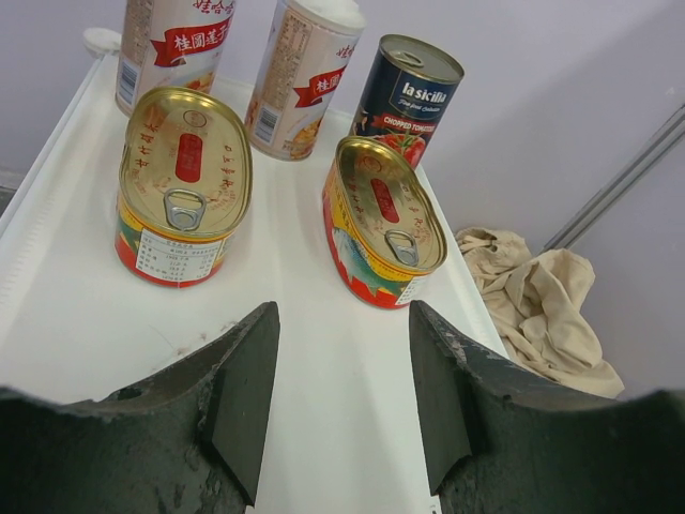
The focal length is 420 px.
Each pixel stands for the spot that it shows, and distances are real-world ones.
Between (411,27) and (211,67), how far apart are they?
0.333 m

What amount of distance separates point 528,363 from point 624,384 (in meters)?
0.225

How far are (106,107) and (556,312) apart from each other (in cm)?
70.2

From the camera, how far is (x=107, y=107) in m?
0.304

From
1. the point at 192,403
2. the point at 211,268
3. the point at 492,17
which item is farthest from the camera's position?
the point at 492,17

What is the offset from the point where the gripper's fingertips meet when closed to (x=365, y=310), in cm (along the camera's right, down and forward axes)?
(1.3, 1.6, 12.3)

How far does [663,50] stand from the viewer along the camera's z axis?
2.090 feet

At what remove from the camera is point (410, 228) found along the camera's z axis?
0.289 m

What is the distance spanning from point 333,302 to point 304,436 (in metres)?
0.090

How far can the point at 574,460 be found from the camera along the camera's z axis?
0.047 meters

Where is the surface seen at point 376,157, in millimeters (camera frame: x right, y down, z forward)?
(22, -80, 339)

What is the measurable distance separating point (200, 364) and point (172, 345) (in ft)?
0.418

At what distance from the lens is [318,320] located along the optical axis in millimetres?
251

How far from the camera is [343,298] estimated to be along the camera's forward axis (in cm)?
27.2

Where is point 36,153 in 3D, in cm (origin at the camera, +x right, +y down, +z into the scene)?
(-43.9, -14.4, 58.0)

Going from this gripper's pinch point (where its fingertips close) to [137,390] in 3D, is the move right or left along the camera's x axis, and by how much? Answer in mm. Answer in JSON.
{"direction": "left", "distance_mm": 36}

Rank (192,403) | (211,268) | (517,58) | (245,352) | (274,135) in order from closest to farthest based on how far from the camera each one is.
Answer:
(192,403) < (245,352) < (211,268) < (274,135) < (517,58)

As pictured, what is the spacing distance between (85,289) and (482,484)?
20.4 centimetres

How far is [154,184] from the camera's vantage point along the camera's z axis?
219mm

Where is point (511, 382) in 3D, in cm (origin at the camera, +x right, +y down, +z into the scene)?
(3.0, 2.4, 7.8)

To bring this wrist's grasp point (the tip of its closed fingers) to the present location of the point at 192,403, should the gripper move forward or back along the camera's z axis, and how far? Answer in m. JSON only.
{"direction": "back", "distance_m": 0.082}

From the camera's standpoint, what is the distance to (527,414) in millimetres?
52

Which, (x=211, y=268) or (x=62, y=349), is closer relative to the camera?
(x=62, y=349)

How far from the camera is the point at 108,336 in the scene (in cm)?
19.3

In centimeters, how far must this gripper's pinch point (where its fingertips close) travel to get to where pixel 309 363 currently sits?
8.9

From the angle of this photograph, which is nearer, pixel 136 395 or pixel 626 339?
pixel 136 395
